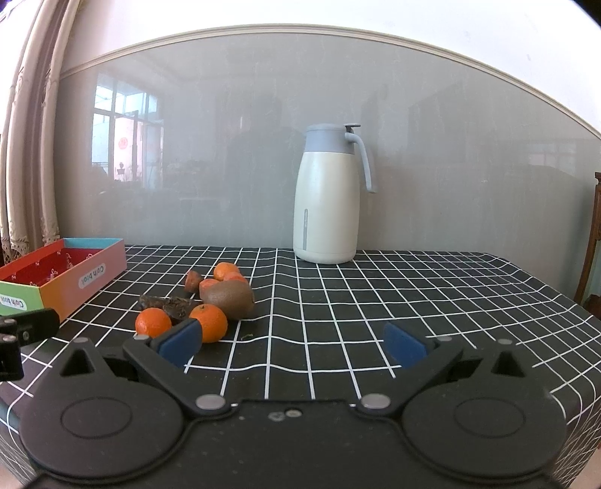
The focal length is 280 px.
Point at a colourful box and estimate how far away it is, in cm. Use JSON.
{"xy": [65, 272], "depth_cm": 26.6}
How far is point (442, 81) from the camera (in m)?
0.528
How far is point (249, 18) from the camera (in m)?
0.490
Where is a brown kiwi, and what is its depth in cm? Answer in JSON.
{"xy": [232, 296], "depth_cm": 30.4}
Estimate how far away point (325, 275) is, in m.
0.472
